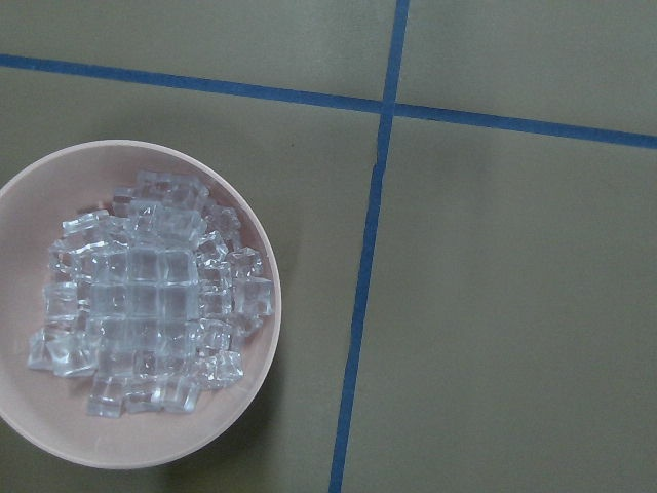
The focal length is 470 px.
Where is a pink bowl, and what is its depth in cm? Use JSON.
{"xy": [44, 406], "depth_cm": 31.8}
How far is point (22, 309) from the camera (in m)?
0.332
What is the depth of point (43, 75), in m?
0.386
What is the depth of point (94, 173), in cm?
31.7
